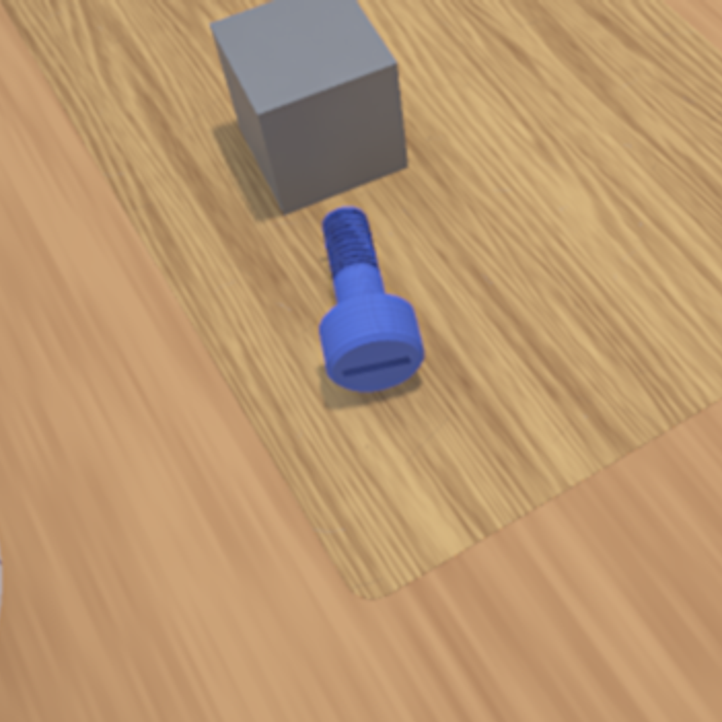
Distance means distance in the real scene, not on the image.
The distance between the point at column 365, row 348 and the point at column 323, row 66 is 9.8 cm.
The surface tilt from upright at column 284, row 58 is 90 deg.
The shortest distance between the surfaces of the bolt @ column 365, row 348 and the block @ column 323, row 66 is 2.4 cm.
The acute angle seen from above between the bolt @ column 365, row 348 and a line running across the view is 80 deg.
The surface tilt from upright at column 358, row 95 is 0 deg.
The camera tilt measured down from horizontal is 57 deg.
